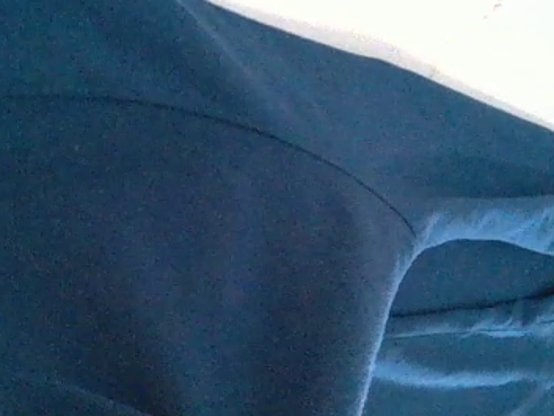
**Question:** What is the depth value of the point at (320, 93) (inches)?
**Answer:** I'd say 11.4 inches.

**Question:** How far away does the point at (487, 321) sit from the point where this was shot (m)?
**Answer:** The camera is 0.387 meters from the point at (487, 321).

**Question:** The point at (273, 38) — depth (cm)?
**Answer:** Close to 27.6 centimeters.

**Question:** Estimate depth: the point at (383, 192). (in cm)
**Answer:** It's 31.0 centimeters away.

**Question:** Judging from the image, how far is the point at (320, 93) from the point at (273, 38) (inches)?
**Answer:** Roughly 1.3 inches.

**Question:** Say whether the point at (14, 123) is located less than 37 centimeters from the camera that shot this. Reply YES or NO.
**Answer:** YES.

